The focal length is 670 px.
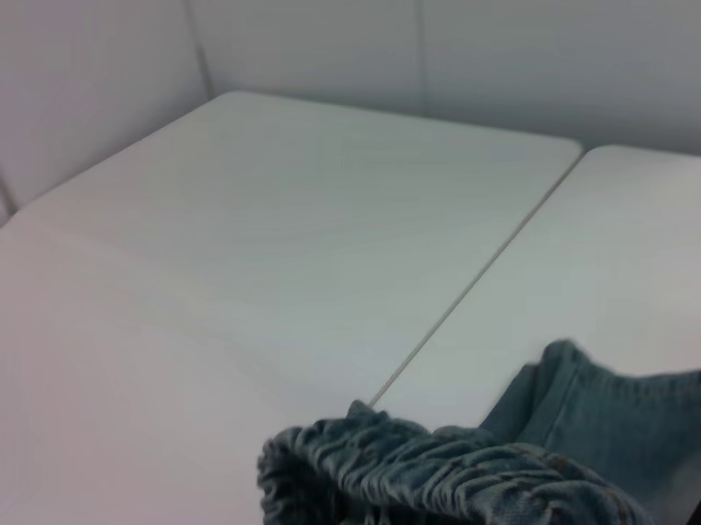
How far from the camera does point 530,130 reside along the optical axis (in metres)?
0.85

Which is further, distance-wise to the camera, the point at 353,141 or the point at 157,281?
the point at 353,141

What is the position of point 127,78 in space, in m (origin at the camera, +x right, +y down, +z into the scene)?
(-0.311, -0.272, 0.971)

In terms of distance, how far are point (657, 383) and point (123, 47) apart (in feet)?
2.68

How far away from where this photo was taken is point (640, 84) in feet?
2.45

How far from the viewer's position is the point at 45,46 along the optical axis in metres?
0.86

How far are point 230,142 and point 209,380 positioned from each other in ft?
1.55

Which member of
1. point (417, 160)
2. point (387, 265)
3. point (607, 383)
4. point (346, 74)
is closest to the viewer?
point (607, 383)

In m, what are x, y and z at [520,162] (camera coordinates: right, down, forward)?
(0.205, -0.120, 0.772)

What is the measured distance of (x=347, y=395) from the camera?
1.733 feet

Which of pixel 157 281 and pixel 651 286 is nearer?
pixel 651 286

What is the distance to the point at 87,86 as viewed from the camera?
3.017 ft

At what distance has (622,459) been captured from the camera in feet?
1.44

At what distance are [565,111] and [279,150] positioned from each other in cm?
36.7

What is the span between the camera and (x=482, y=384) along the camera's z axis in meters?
0.52

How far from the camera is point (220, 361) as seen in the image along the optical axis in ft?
1.92

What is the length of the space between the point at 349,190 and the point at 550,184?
22.4 centimetres

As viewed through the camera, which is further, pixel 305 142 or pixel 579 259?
pixel 305 142

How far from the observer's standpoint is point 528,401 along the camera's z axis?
0.49 m

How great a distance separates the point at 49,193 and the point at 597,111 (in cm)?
70.8

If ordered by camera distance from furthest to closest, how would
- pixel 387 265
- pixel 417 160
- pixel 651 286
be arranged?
pixel 417 160, pixel 387 265, pixel 651 286

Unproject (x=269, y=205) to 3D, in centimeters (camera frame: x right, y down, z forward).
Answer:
(-8.7, -7.2, 79.0)

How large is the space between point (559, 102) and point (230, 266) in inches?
17.34
